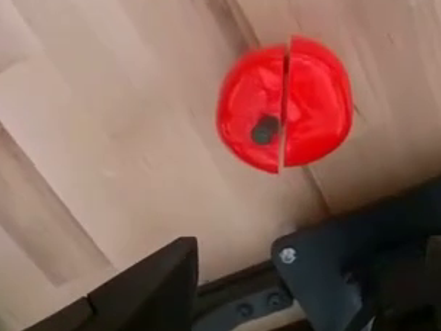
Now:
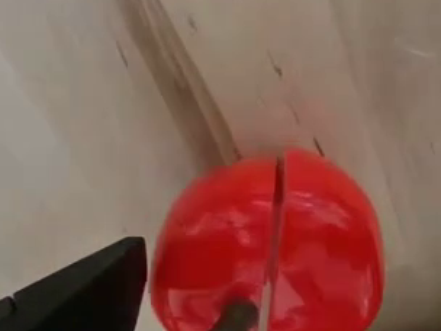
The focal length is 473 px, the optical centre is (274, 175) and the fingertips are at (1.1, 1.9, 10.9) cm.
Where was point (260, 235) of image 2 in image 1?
[277, 81]
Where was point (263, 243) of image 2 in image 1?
[279, 83]
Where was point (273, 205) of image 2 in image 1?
[284, 63]
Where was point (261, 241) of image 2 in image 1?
[278, 83]
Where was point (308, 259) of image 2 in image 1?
[307, 93]
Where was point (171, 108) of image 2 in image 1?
[218, 23]
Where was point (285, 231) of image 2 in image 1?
[292, 77]
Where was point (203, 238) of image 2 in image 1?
[243, 87]
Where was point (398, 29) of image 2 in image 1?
out of view
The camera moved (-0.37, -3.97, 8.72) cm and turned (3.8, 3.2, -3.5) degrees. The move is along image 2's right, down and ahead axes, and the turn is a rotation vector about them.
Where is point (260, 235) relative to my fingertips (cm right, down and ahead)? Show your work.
Same point in image 1: (277, 81)
Lens distortion: small
Without the rotation = (277, 81) rotated by (-3.8, -3.2, 3.5) degrees = (255, 113)
Disparity in y = 113 - 235 = -122 px
Pixels from centre = 113 - 175 = -62 px
Depth = (focal length * move down - pixels from centre * move ahead) / disparity = (473 * (-3.97) - (-62) * 8.72) / (-122) = (-1877.81 - (-540.64)) / (-122) = -1337.17 / (-122) = 11.0 cm
Right of the camera = (x - centre x) * depth / focal length = (260 - 274) * 11.0 / 473 = -0.3 cm
Down from the camera = (y - centre y) * depth / focal length = (235 - 175) * 11.0 / 473 = 1.4 cm
From the fingertips = (right, down, depth) - fingertips = (-0.3, 1.4, 11.0) - (1.1, 1.9, 10.9) = (-1.4, -0.5, 0.1) cm
Would closing now pinch that exact spot? yes
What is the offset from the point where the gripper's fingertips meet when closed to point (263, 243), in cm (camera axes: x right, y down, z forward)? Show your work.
Same point in image 1: (279, 83)
Lens distortion: small
Without the rotation = (279, 83) rotated by (-3.8, -3.2, 3.5) degrees = (257, 115)
Disparity in y = 115 - 243 = -128 px
Pixels from centre = 115 - 175 = -60 px
Depth = (focal length * move down - pixels from centre * move ahead) / disparity = (473 * (-3.97) - (-60) * 8.72) / (-128) = (-1877.81 - (-523.2)) / (-128) = -1354.61 / (-128) = 10.6 cm
Right of the camera = (x - centre x) * depth / focal length = (263 - 274) * 10.6 / 473 = -0.2 cm
Down from the camera = (y - centre y) * depth / focal length = (243 - 175) * 10.6 / 473 = 1.5 cm
From the fingertips = (right, down, depth) - fingertips = (-0.2, 1.5, 10.6) - (1.1, 1.9, 10.9) = (-1.3, -0.4, -0.3) cm
Would closing now pinch that exact spot? yes
